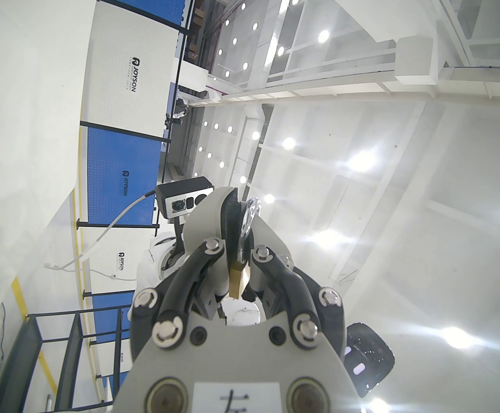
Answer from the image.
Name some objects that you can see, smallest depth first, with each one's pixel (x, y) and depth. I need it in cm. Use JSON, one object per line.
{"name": "blue partition panel", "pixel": [171, 10], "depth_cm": 208.0}
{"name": "white partition panel", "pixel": [131, 56], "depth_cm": 216.1}
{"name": "blue partition panel", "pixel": [122, 168], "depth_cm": 269.5}
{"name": "white partition panel", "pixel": [114, 262], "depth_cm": 328.6}
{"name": "blue partition panel", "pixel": [104, 321], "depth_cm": 348.1}

